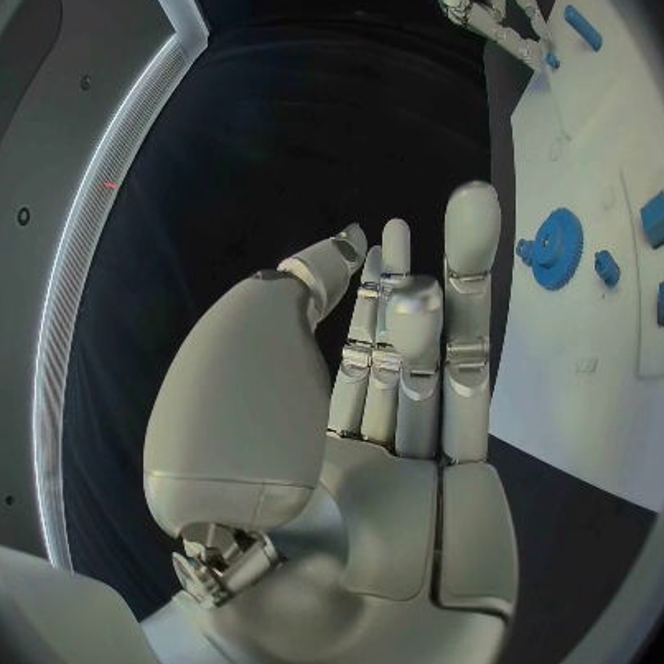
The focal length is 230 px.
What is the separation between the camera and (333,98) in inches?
26.80

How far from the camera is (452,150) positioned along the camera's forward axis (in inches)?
22.26

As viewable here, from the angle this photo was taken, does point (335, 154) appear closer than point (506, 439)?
No

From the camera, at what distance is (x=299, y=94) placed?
0.71m

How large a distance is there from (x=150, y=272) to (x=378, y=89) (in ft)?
3.60

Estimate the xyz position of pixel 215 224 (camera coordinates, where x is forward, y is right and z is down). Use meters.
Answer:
(0.686, -0.414, -0.300)

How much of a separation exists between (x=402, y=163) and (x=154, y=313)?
1.00 m

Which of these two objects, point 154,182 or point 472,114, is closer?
point 472,114

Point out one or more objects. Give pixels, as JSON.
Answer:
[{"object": "gear", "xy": [557, 249]}]

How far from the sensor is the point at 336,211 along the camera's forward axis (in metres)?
0.63

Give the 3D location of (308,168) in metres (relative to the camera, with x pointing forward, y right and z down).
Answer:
(0.660, -0.073, -0.433)

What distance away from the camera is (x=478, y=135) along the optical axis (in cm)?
55.3

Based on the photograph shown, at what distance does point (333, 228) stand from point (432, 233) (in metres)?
0.28

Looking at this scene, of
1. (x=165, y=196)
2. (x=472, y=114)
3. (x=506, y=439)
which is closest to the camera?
(x=506, y=439)

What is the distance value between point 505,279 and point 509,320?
4.5cm

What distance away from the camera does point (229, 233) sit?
0.67 metres

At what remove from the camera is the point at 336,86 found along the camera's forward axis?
685 millimetres

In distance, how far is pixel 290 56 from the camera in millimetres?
746
